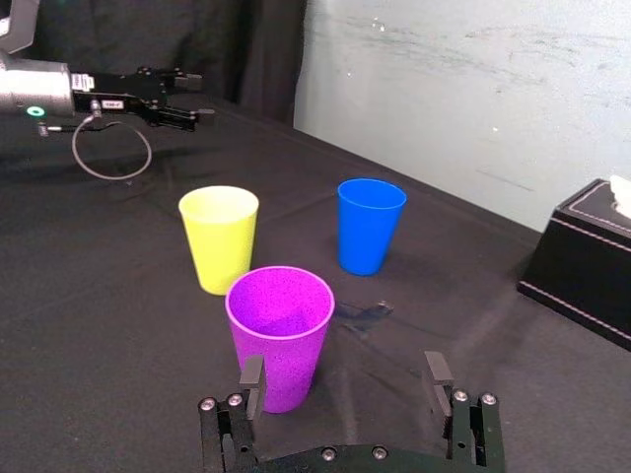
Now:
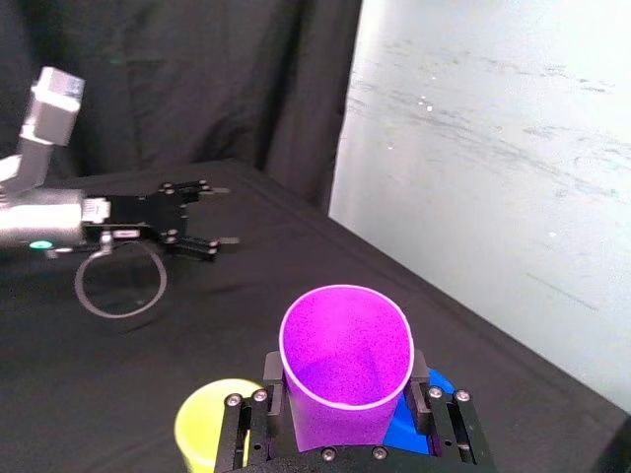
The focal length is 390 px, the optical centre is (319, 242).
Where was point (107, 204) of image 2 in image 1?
[92, 79]
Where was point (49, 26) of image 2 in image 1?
out of view
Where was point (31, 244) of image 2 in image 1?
[28, 110]
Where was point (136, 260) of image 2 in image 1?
[119, 158]
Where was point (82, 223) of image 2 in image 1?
[72, 91]
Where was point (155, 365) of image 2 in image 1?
[149, 219]
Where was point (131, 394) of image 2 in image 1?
[132, 236]
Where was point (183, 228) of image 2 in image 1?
[164, 100]
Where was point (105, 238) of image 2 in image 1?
[94, 106]
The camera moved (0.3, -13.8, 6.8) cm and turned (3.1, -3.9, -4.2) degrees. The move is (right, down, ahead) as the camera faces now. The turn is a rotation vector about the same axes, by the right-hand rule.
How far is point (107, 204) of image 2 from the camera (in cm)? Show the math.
In image 1: (92, 79)
Lens distortion: small
With the camera's turn undone = (92, 79) rotated by (-3.1, 3.9, 4.2) degrees = (141, 94)
Disparity in y = 94 - 204 = -110 px
Pixels from centre = 94 - 242 = -148 px
Depth = (focal length * move down - pixels from centre * move ahead) / disparity = (390 * (-13.8) - (-148) * 6.8) / (-110) = (-5382 - (-1006.4)) / (-110) = -4375.6 / (-110) = 39.8 cm
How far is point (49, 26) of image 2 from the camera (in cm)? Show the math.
In image 1: out of view, so can't triangulate
Depth by eye: about 65.1 cm
